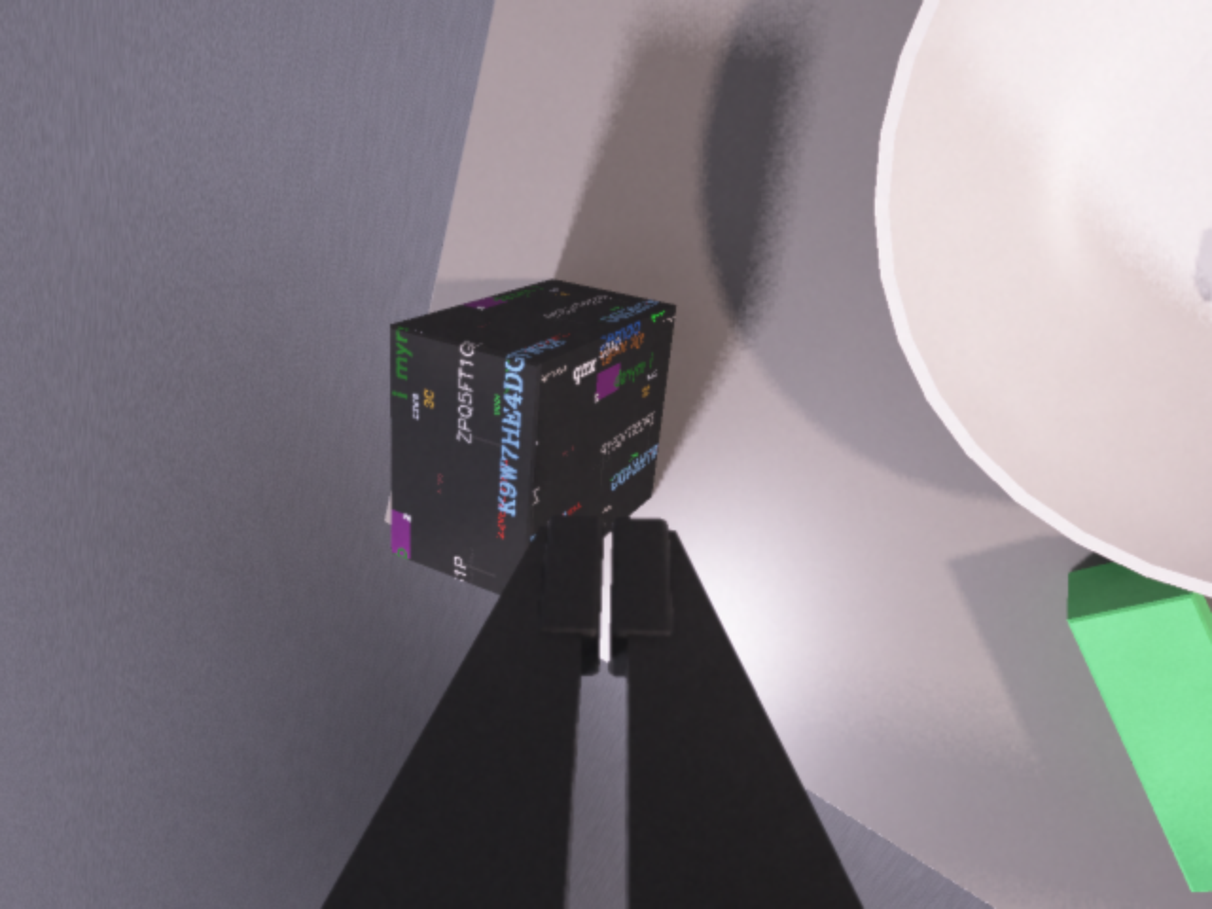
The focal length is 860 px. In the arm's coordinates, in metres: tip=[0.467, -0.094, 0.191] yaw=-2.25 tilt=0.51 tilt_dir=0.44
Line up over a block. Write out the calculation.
Block: pixel (1156, 694)
Spot straight below the gripper: (880, 302)
Offset right in the image ≈ 0.087 m
Offset up in the image ≈ -0.085 m
Image right, in the arm's axes = (cos(yaw), sin(yaw)) = (cos(-2.25), sin(-2.25)) = (-0.628, -0.778)
Image up, in the arm's axes = (-sin(yaw), cos(yaw)) = (0.778, -0.628)
Move = offset right × image right + offset up × image up = 0.087 × (-0.628, -0.778) + (-0.085) × (0.778, -0.628) = (-0.121, -0.014) m
Target = tip + move = (0.467, -0.094) + (-0.121, -0.014) = (0.346, -0.108) m
Distance to move = √((-0.121)² + (-0.014)²) = 0.122 m
Lined up before the move (within 0.02 m)? 0.122 ≥ 0.02, so no
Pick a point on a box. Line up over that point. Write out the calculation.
Box: pixel (521, 421)
Spot straight below the gripper: (880, 302)
Offset right in the image ≈ -0.069 m
Offset up in the image ≈ -0.024 m
Image right, in the arm's axes = (cos(yaw), sin(yaw)) = (cos(-2.25), sin(-2.25)) = (-0.628, -0.778)
Image up, in the arm's axes = (-sin(yaw), cos(yaw)) = (0.778, -0.628)
Move = offset right × image right + offset up × image up = -0.069 × (-0.628, -0.778) + (-0.024) × (0.778, -0.628) = (0.025, 0.069) m
Target = tip + move = (0.467, -0.094) + (0.025, 0.069) = (0.492, -0.025) m
Distance to move = √(0.025² + 0.069²) = 0.073 m
Lined up before the move (within 0.02 m)? 0.073 ≥ 0.02, so no
